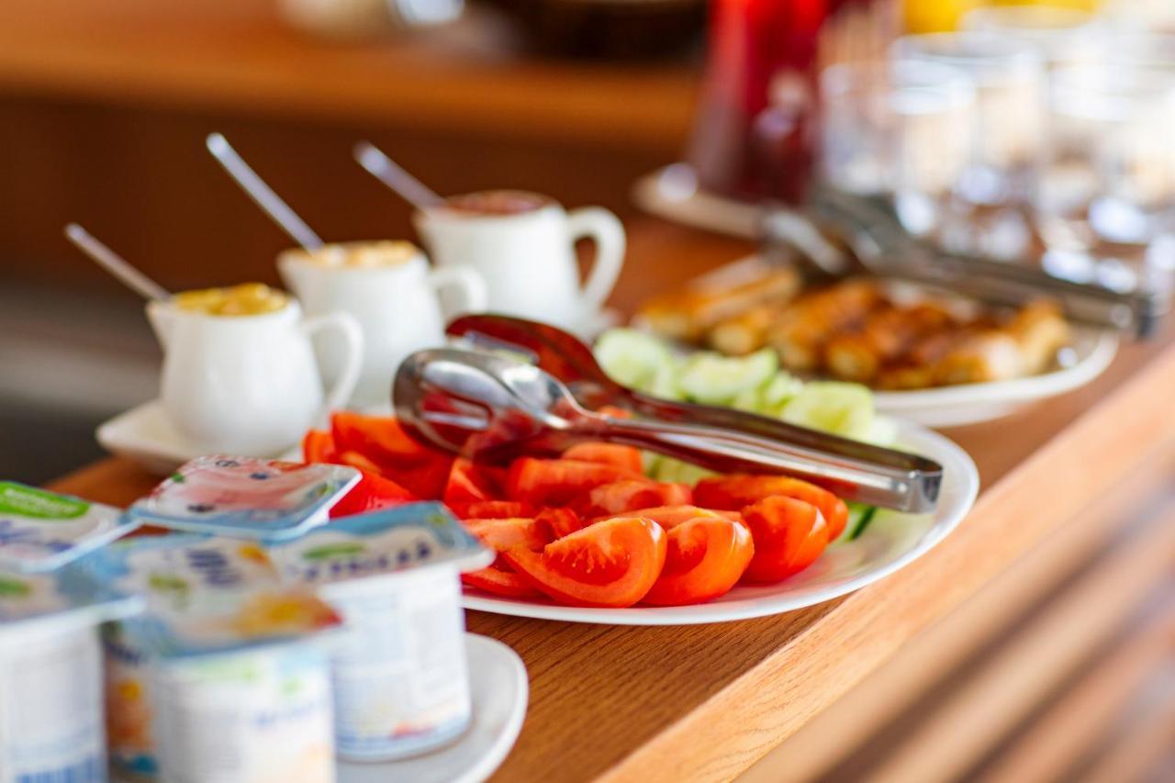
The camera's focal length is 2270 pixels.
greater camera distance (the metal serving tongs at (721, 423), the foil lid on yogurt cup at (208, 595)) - The metal serving tongs
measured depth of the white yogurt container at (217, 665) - 588 mm
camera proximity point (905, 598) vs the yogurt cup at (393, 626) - The yogurt cup at (393, 626)
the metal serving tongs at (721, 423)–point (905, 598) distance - 89 mm
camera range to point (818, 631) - 746 mm
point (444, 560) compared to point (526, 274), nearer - Point (444, 560)
